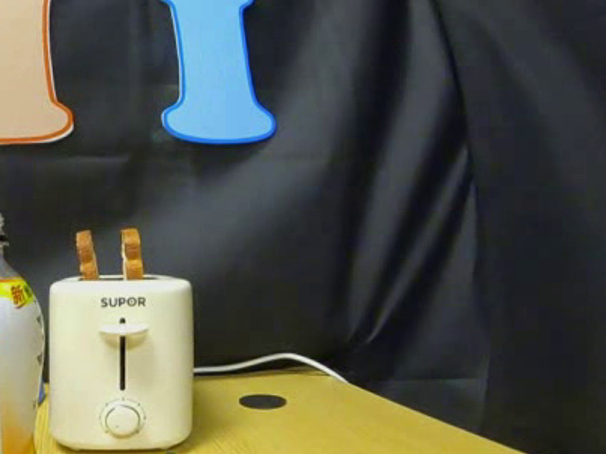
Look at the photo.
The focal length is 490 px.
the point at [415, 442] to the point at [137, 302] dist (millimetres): 317
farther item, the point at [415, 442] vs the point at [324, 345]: point at [324, 345]
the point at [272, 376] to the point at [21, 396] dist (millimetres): 550
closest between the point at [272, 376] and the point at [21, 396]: point at [21, 396]
